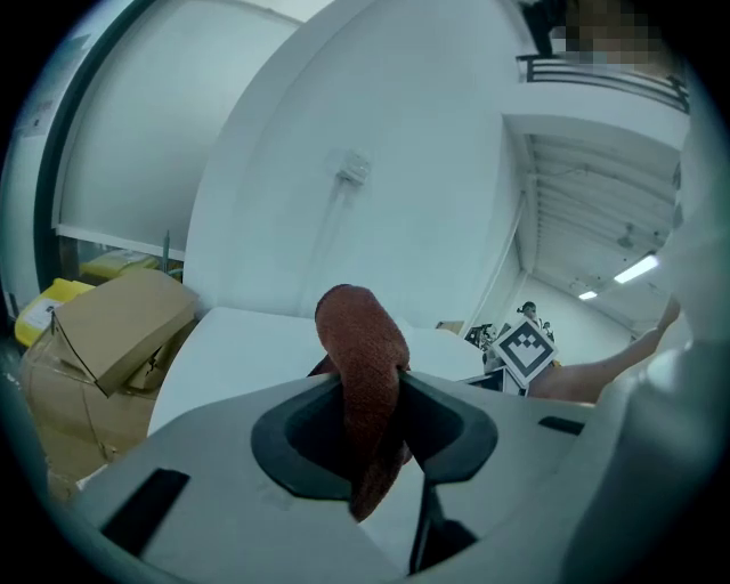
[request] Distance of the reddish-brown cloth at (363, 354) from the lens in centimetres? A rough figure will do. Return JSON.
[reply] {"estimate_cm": 9}
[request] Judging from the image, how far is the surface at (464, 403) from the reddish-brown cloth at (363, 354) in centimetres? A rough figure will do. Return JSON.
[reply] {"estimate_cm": 6}
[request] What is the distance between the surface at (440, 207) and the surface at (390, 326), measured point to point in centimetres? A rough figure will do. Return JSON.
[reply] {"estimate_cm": 84}
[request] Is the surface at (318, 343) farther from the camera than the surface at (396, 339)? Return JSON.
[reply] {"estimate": true}
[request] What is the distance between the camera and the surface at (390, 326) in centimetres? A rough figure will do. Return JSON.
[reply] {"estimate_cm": 10}
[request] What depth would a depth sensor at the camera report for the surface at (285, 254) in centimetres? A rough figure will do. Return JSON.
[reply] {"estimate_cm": 47}
